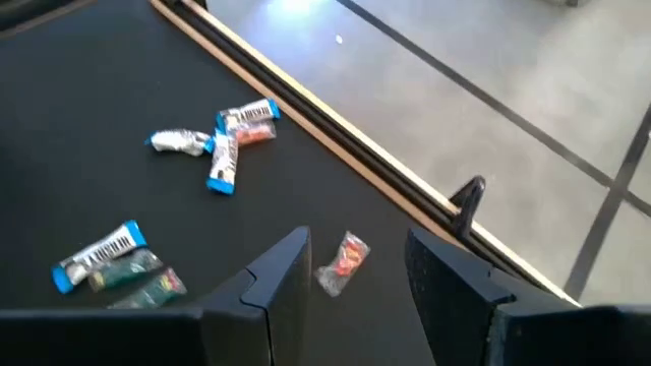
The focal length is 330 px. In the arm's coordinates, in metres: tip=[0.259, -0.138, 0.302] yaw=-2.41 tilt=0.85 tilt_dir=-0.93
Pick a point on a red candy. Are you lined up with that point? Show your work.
Red candy: at (345, 263)
Where the gripper would land if it went straight down: (312, 322)
Offset right in the picture ≈ 0.039 m
Offset up in the picture ≈ 0.069 m
Picture right, in the arm's axes = (cos(yaw), sin(yaw)) = (cos(-2.41), sin(-2.41)) = (-0.744, -0.668)
Picture up, in the arm's axes = (-sin(yaw), cos(yaw)) = (0.668, -0.744)
Move = offset right · picture right + offset up · picture up = 0.039 · (-0.744, -0.668) + 0.069 · (0.668, -0.744) = (0.017, -0.077) m
Goal = tip + move = (0.259, -0.138) + (0.017, -0.077) = (0.276, -0.215) m
Length of the move = √(0.017² + (-0.077)²) = 0.079 m
Lined up (within 0.02 m)? 0.079 ≥ 0.02, so no
